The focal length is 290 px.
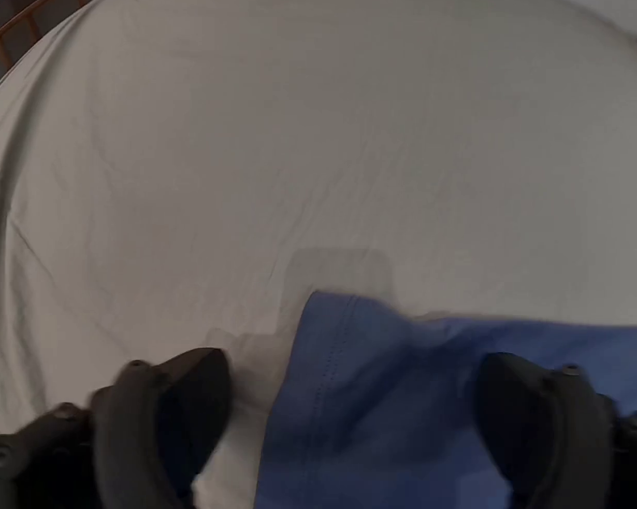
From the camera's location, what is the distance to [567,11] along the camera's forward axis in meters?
0.355

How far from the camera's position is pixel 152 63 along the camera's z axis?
226 mm

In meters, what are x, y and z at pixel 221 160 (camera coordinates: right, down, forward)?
(-0.059, -0.055, 0.166)

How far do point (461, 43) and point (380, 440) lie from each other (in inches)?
13.33

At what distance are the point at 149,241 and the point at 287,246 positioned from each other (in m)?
0.077

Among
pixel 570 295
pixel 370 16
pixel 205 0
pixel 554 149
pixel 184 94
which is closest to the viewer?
pixel 570 295

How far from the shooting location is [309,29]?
0.235m

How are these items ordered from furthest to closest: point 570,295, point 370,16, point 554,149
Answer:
point 370,16, point 554,149, point 570,295

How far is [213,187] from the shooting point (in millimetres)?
157

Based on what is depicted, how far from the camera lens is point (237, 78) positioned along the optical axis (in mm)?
201

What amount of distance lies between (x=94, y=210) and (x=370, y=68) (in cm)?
22.8

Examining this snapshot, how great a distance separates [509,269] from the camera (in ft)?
0.424

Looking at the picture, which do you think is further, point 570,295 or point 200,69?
point 200,69

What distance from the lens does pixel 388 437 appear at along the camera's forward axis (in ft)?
0.331

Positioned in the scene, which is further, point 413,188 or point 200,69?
point 200,69

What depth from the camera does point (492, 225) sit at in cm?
14.0

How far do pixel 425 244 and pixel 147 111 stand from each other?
22.4 centimetres

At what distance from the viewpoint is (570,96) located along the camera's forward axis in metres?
0.192

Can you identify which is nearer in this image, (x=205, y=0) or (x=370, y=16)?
(x=370, y=16)

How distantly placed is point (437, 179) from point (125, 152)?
210 millimetres

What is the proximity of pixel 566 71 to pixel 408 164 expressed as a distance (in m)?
0.294

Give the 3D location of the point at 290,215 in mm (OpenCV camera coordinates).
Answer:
(-14, -20, 148)

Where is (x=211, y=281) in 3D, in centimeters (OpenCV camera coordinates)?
(-5.1, 1.3, 13.6)
